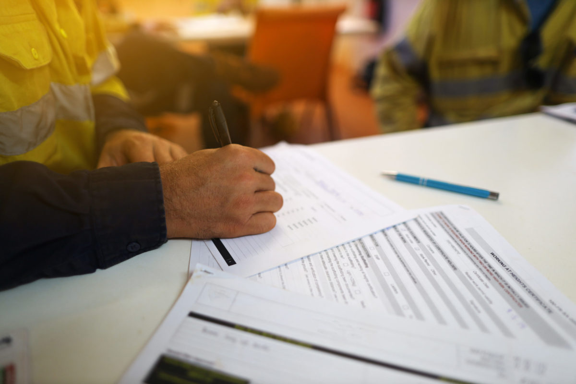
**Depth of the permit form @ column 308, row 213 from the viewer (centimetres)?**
43.1 cm

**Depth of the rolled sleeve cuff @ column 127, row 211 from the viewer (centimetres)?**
36.1 cm

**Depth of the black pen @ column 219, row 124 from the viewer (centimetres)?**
40.2 cm

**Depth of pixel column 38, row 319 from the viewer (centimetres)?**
31.3 cm

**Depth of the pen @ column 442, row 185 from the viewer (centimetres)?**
47.5 cm

